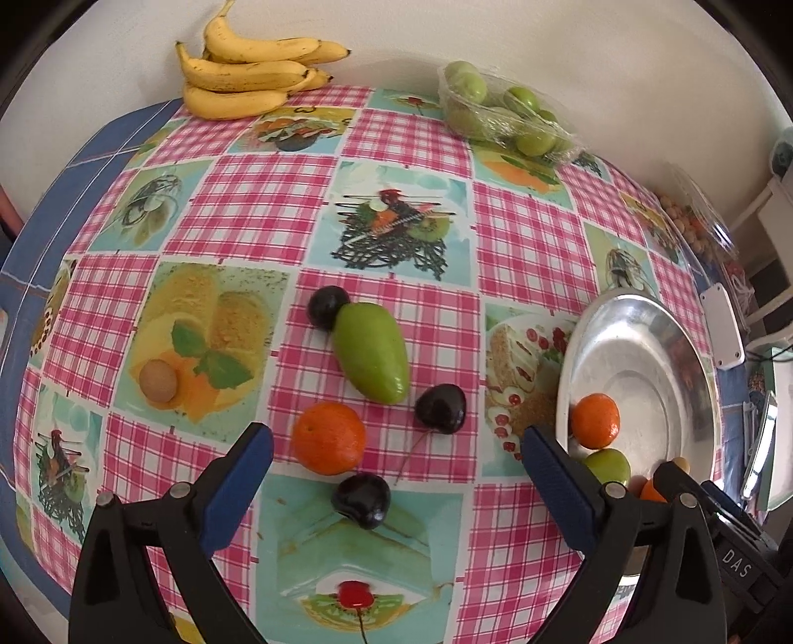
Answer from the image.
- object width the green mango at <367, 338>: 3.4 cm
- the green mango at <367, 338> span: 5.3 cm
- 3D distance between the green mango at <367, 338> and the small orange at <328, 434>: 4.9 cm
